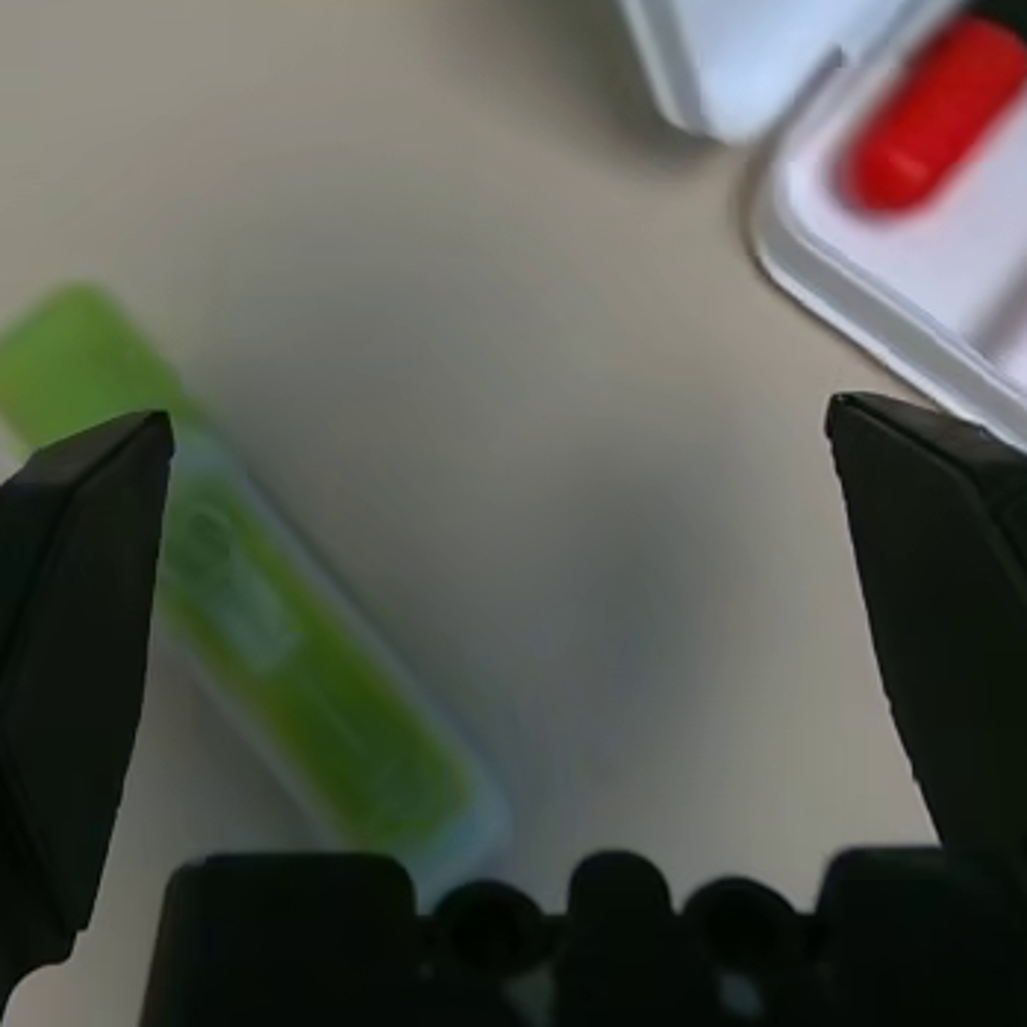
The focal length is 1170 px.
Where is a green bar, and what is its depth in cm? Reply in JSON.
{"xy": [257, 601], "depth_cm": 17.5}
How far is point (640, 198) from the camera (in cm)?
19.7
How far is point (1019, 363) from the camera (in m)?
0.187
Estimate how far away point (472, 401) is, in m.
0.190
